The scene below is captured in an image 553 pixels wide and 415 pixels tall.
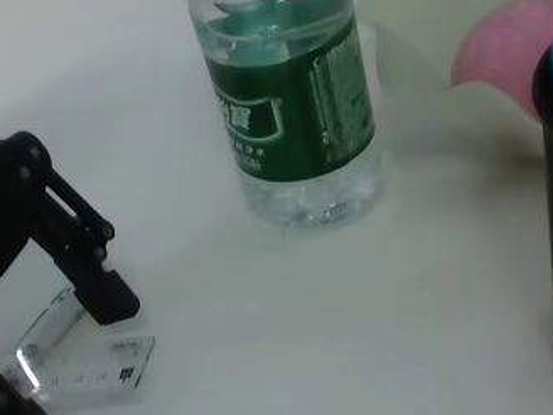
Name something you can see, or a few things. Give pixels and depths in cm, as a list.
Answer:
- bottle [284, 61]: 37.5 cm
- ruler [96, 370]: 38.2 cm

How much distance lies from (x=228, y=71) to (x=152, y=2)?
27.3 cm

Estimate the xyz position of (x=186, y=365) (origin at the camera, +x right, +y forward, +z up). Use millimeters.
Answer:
(-34, 382, -60)

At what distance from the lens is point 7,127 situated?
22.02 inches

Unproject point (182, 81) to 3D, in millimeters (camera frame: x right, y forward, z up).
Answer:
(-51, 554, 67)

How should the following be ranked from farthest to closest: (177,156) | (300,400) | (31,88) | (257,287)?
(31,88) > (177,156) > (257,287) > (300,400)

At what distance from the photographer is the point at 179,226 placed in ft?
1.48

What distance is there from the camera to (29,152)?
34.8 centimetres

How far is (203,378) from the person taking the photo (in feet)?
1.23

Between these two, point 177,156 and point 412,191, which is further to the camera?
point 177,156

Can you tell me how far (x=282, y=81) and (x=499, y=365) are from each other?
0.419 feet

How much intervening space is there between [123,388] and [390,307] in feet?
0.34

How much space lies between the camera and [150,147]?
50.9 cm

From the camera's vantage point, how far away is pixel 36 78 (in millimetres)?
597

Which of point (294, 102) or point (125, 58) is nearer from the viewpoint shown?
point (294, 102)

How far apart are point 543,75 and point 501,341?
0.11 meters

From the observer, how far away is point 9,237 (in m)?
0.34

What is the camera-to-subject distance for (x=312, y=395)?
14.00 inches
